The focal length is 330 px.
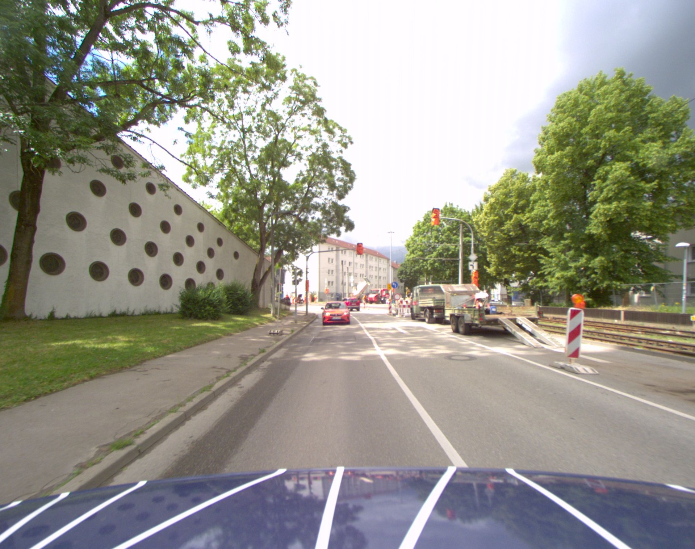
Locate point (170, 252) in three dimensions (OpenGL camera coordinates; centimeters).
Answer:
(-1107, 132, -2043)

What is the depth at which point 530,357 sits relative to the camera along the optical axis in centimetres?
859

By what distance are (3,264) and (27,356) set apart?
853 cm

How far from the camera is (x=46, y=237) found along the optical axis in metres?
14.1

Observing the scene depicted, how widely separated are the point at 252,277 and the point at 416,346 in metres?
20.9

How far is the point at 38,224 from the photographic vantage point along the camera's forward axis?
13.8m

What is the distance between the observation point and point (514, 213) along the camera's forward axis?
31.7m

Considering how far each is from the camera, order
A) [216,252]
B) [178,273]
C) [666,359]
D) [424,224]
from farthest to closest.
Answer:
[424,224], [216,252], [178,273], [666,359]

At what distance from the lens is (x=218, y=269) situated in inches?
971

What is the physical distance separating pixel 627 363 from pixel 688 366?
39.2 inches

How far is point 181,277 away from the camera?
21185mm

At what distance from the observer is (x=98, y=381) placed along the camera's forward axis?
592cm

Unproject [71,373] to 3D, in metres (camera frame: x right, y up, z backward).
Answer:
(-5.31, -1.91, -6.07)

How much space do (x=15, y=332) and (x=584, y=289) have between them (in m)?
32.1

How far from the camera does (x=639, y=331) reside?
46.7ft

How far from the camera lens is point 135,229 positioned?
59.8 ft

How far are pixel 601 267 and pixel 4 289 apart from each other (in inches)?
1290

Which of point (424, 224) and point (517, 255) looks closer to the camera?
point (517, 255)

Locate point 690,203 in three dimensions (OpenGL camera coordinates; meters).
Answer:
(22.12, 4.45, -22.26)

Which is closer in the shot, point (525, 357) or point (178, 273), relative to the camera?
point (525, 357)

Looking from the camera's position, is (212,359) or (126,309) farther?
(126,309)

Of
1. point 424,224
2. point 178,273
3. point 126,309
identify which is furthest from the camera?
point 424,224

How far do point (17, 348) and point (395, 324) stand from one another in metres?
16.1
